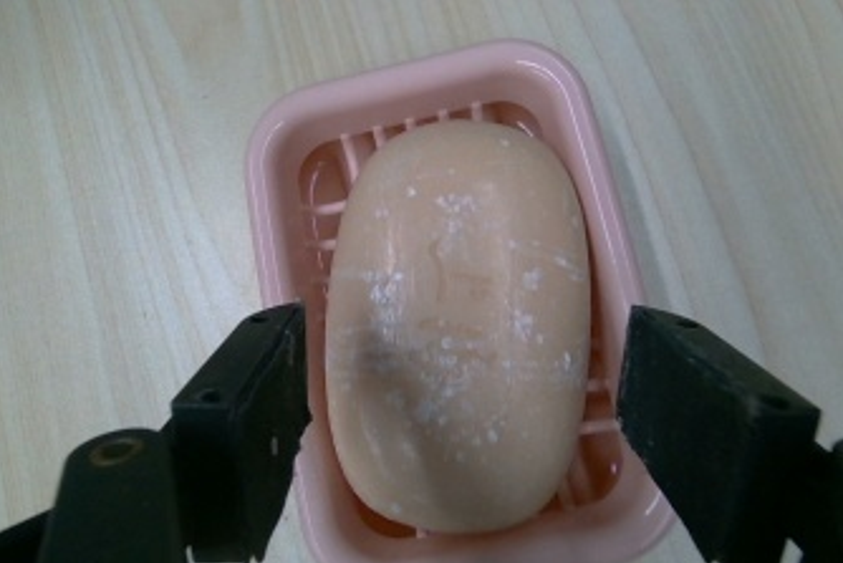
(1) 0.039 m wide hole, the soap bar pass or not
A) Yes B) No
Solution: B
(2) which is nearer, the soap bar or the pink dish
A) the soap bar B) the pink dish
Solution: A
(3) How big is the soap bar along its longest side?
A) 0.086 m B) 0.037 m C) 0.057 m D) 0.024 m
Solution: A
